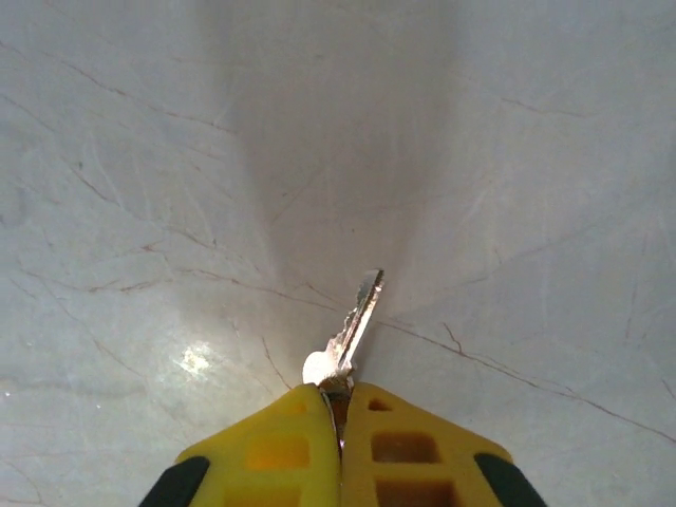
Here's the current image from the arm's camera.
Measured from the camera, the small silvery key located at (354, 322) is 9 cm away.
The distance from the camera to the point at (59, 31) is 9 cm.
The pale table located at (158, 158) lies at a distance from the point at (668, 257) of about 11 cm.
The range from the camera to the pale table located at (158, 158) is 9 cm.
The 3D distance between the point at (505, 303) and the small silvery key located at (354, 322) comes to 3 cm.
